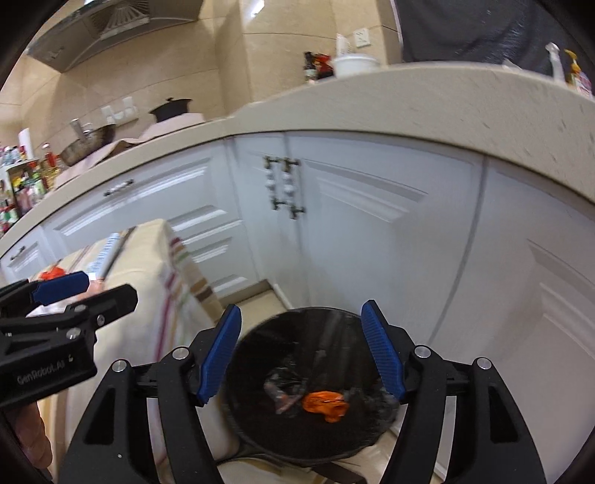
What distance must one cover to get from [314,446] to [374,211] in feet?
1.118

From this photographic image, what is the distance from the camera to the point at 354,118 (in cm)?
19.4

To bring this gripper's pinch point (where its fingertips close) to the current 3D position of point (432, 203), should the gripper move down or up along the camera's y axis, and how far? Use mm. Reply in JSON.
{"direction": "up", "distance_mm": 82}

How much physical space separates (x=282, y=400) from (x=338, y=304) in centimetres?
22.1

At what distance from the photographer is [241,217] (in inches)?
33.19

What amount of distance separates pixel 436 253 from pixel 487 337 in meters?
0.111

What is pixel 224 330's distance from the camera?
0.298ft

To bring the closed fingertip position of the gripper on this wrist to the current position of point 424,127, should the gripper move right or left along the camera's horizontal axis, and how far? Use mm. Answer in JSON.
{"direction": "right", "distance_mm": 92}

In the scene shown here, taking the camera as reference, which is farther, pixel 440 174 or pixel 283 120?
pixel 283 120

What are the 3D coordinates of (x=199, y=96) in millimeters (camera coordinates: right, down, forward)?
(-558, -850, 957)

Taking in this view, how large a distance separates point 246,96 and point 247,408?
97.3cm

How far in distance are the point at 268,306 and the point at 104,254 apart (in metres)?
0.799

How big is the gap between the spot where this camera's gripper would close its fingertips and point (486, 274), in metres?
0.171

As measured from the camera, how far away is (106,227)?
0.566 m

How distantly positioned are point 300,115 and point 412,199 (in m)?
0.183

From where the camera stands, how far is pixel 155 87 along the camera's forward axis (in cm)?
79.7

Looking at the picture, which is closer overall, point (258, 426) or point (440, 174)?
point (440, 174)

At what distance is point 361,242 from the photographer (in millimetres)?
315

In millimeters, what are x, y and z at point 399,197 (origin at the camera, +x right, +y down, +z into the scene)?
(107, -57, 225)

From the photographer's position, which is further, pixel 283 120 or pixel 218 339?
pixel 283 120

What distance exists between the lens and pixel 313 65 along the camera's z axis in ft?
2.129

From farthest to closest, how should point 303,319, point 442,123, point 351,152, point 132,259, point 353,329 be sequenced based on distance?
point 303,319 → point 353,329 → point 132,259 → point 351,152 → point 442,123

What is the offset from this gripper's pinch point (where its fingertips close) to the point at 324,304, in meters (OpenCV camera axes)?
(0.054, 0.090, 0.398)

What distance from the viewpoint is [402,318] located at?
0.949 ft

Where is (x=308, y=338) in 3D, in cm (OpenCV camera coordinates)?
(1.4, 16.5, 40.8)

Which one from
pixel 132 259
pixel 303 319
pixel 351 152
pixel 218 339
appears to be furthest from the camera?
pixel 303 319

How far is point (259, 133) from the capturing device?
0.473 meters
